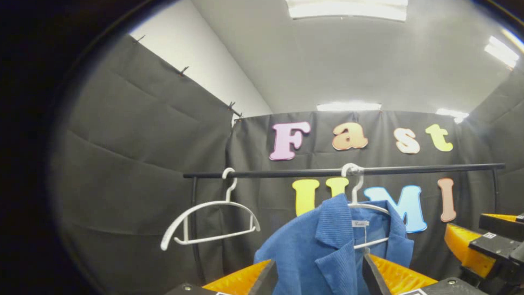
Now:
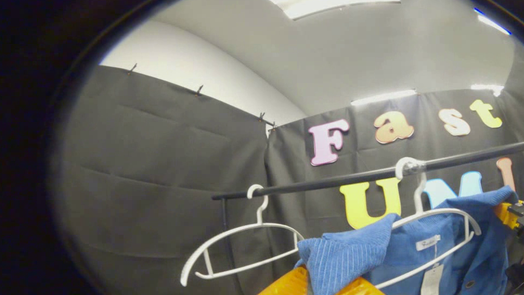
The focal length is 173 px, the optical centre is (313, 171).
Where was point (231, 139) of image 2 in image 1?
[200, 123]
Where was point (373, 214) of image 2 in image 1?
hidden
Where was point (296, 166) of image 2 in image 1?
[254, 158]
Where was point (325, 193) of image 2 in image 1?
[278, 187]
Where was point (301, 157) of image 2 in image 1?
[261, 150]
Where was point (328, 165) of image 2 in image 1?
[285, 161]
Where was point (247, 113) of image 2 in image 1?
[219, 100]
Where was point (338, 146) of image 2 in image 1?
[297, 145]
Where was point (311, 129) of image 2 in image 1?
[275, 126]
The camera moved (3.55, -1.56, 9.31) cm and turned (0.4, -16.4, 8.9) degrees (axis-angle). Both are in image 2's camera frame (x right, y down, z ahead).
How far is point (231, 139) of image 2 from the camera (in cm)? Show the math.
Match in image 1: (200, 123)
Lens distortion: too large to triangulate
Estimated depth: about 105.9 cm
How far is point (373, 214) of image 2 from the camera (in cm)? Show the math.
Match in image 1: hidden, so can't triangulate
Estimated depth: about 81.1 cm
